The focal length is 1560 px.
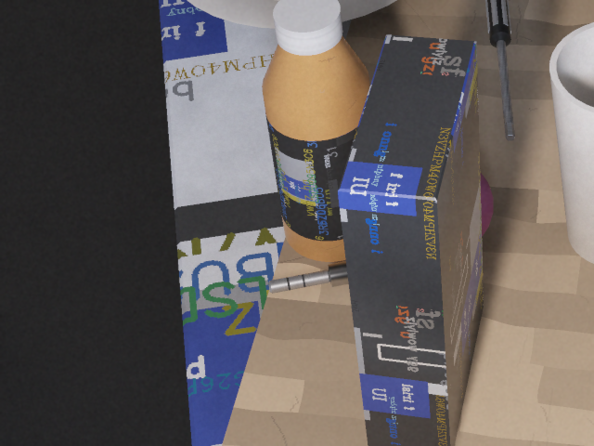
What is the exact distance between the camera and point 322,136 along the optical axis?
2.335 ft

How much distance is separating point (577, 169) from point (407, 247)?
0.496ft

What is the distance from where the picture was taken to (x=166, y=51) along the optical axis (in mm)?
901

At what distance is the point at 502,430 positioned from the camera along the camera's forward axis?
691 millimetres

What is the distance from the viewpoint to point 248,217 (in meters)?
0.801

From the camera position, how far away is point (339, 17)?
68.8 cm

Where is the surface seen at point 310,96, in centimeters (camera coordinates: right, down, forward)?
(0.6, -5.7, 70.0)

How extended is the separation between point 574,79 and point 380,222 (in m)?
0.183

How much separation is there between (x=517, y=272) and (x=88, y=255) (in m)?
1.377

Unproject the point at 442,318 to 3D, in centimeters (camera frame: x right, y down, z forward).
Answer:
(5.7, 3.7, 61.4)

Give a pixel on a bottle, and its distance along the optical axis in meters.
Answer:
(312, 121), 0.705 meters

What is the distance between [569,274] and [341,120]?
138 millimetres

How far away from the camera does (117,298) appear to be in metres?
2.019

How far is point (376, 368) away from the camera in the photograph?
0.647 m

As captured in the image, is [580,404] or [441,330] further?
[580,404]

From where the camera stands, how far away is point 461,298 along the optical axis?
66.1cm

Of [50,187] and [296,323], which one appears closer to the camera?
[296,323]

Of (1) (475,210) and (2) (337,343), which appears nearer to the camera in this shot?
(1) (475,210)
